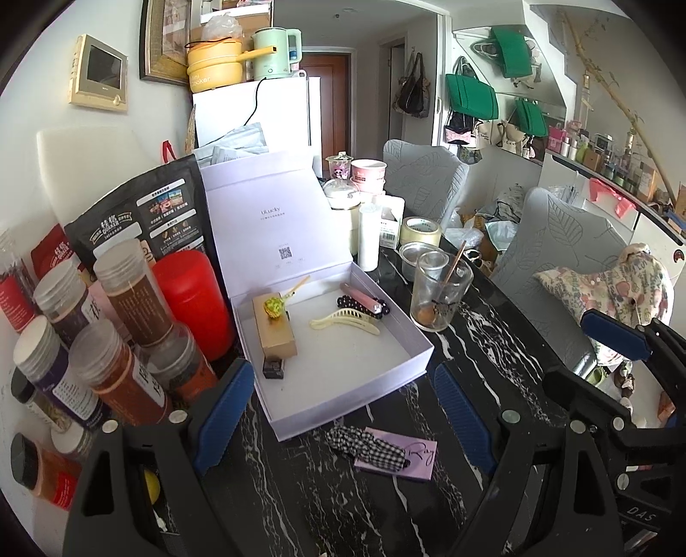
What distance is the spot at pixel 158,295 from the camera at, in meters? 0.225 meters.
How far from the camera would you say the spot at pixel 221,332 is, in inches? 13.8 inches.
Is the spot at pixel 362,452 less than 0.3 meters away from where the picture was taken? Yes.
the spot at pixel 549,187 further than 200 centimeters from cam No.
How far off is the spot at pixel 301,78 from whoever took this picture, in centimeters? 77.9 centimeters.
